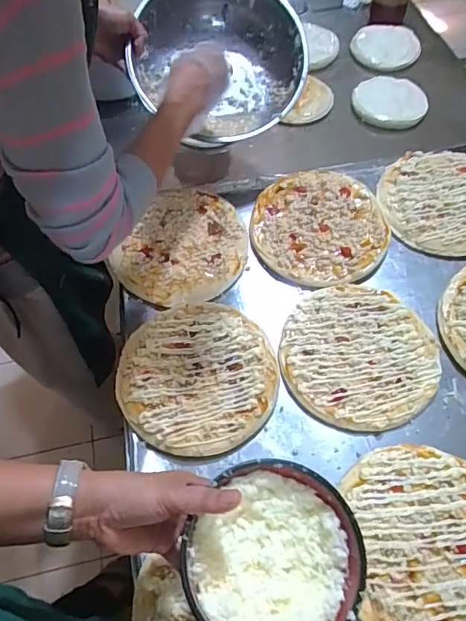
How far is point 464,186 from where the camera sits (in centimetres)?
77.0

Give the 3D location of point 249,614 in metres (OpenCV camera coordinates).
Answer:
(0.012, 0.236, 0.376)

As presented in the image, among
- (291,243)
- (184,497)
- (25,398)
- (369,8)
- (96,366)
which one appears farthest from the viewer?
(25,398)

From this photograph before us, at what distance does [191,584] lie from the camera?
0.378m

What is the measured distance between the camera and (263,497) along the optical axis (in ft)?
1.392

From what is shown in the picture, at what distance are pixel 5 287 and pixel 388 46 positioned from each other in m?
1.038

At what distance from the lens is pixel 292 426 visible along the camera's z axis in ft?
1.979

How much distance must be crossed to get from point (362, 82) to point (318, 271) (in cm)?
58.9

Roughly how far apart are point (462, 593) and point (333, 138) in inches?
34.47

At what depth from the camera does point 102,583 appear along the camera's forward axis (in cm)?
112.4

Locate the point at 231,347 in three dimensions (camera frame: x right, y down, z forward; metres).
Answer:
(-0.001, 0.049, 0.642)

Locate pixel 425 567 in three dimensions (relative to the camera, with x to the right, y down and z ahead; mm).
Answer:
(199, 265, 501)

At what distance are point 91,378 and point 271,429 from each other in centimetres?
47.2

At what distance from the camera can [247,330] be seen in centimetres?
65.3

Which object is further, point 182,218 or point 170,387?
point 182,218

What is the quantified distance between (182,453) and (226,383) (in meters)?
0.100

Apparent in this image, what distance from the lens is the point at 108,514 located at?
38.2 cm

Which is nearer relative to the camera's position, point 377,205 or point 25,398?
point 377,205

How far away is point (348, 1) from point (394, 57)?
8.14 inches

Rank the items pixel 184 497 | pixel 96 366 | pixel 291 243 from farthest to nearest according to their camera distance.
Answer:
pixel 96 366, pixel 291 243, pixel 184 497

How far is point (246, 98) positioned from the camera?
32.14 inches

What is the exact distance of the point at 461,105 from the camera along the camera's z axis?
1046 mm
